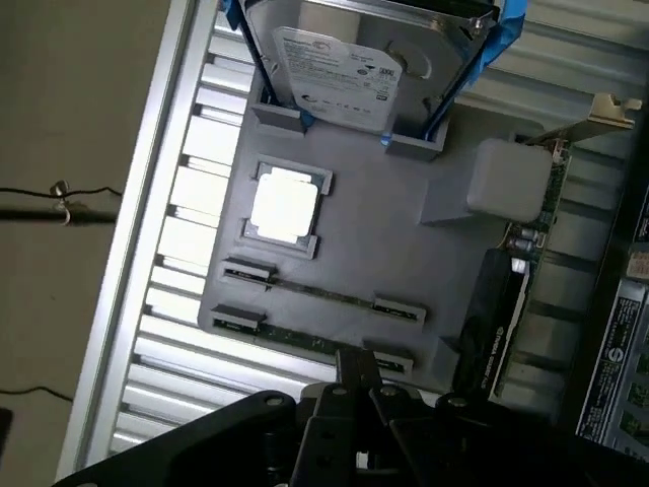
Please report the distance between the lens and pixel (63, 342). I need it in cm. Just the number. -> 120.9
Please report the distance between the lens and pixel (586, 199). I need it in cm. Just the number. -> 29.3
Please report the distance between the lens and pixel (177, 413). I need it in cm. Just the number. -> 31.2
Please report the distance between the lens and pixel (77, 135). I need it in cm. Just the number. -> 118.7
